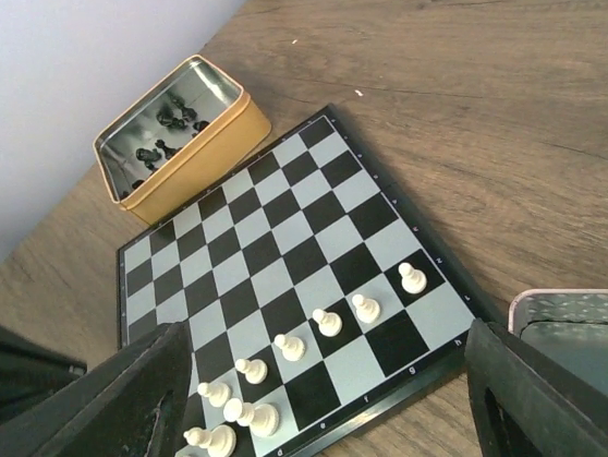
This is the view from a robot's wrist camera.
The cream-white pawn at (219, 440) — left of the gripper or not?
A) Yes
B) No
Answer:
A
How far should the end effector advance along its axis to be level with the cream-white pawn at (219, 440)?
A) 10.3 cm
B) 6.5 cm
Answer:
A
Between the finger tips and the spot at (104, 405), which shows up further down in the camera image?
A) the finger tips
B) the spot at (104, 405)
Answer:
B
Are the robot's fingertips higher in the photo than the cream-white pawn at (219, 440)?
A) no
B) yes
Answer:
B
